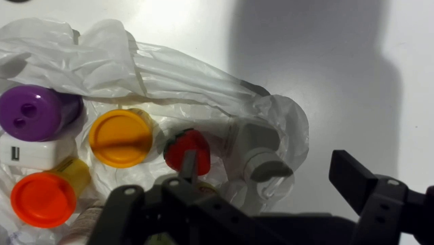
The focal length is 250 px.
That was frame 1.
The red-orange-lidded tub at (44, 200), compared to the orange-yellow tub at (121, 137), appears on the left side in the image.
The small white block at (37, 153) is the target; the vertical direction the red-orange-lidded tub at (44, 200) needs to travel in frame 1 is up.
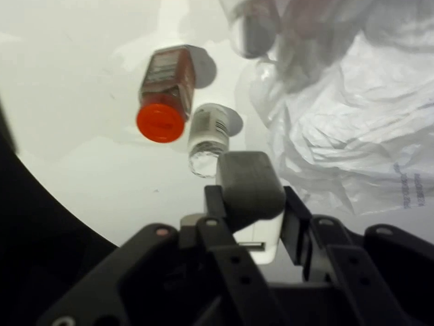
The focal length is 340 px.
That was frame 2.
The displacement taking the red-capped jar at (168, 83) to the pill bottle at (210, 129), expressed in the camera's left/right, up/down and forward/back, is 0.04 metres right, 0.03 metres down and 0.06 metres forward.
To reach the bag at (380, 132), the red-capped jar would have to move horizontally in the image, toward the right.
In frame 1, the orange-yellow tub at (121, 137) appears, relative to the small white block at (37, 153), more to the right.
